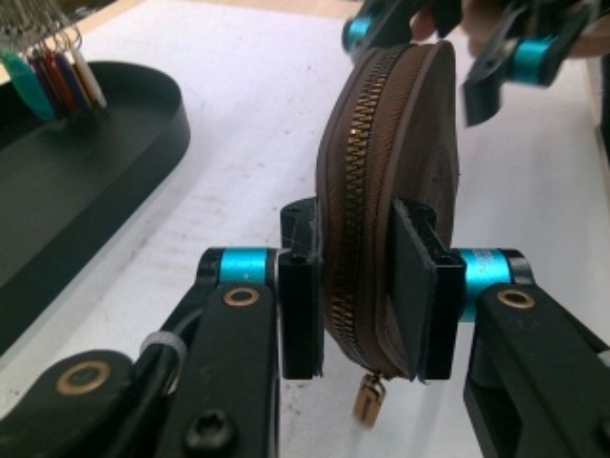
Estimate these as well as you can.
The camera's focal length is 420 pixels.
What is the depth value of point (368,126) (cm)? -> 10.0 cm
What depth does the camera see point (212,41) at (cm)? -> 43.3 cm
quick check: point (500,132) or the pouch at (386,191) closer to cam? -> The pouch at (386,191)
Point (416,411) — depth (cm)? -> 17.5 cm
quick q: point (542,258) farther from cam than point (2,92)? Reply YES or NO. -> NO
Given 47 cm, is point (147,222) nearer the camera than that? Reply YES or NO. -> YES
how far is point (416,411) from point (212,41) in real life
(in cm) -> 40.3 cm
